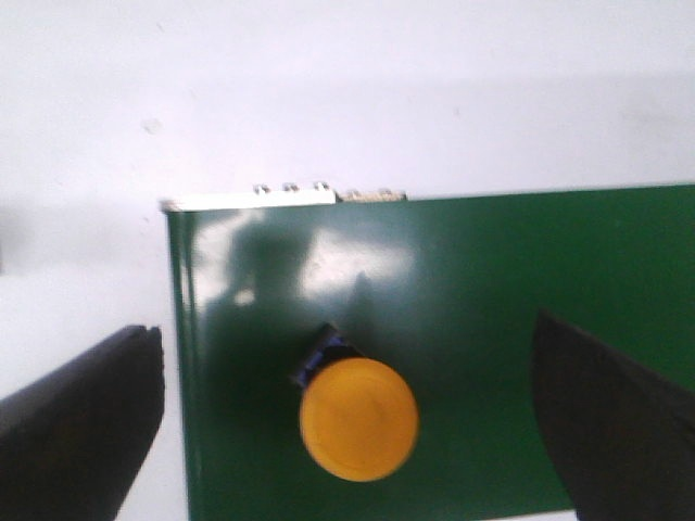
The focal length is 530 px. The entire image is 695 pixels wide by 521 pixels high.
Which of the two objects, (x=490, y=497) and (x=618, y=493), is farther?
(x=490, y=497)

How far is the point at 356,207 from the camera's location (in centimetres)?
24.6

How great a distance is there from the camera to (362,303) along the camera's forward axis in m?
0.246

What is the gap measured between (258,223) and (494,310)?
11.7 cm

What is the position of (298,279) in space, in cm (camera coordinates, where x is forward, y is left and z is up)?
(24.2, 2.3, -1.9)

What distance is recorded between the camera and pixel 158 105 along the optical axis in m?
0.304

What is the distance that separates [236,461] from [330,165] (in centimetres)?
16.5

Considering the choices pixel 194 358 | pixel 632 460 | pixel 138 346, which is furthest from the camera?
pixel 194 358

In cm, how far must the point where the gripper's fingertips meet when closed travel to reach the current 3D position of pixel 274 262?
13.1

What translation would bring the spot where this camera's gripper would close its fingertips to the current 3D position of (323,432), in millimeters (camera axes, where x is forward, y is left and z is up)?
(47, 7, -26)

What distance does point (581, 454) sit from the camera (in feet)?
0.305

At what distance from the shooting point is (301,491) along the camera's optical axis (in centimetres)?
23.8

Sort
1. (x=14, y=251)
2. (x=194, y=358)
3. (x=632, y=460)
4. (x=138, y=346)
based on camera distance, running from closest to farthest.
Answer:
(x=632, y=460)
(x=138, y=346)
(x=194, y=358)
(x=14, y=251)

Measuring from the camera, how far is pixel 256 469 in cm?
23.6

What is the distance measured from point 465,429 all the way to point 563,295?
0.078 metres

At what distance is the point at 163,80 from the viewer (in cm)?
30.4

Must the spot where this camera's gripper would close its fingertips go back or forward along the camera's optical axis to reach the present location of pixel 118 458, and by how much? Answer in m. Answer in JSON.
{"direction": "back", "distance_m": 0.026}

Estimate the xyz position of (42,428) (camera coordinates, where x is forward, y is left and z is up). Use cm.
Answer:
(7.2, 4.1, -2.5)

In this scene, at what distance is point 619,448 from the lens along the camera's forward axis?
0.081 meters

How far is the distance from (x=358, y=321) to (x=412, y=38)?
18.0 cm

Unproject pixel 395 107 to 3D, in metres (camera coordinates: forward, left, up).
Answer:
(0.320, -0.028, 0.078)

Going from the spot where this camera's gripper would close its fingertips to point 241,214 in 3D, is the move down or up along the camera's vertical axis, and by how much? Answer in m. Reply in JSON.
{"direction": "up", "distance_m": 0.044}

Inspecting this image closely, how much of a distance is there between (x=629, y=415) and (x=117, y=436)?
0.264 ft

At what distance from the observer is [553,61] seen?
1.096 feet

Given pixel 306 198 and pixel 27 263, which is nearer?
pixel 306 198

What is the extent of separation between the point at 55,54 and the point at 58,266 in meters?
0.117

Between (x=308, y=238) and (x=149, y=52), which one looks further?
(x=149, y=52)
